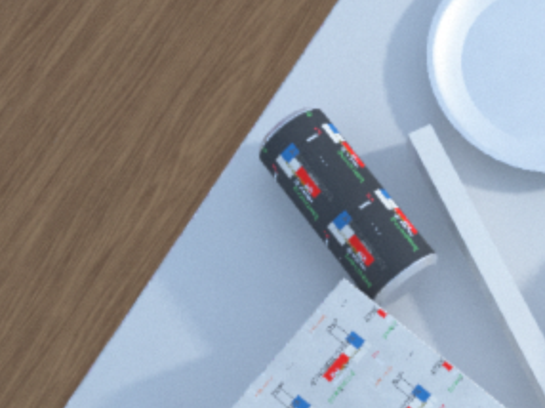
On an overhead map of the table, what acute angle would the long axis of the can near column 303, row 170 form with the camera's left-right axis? approx. 54 degrees
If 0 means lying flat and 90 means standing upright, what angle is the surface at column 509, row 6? approx. 0 degrees
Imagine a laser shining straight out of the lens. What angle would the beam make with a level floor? approx. 71 degrees
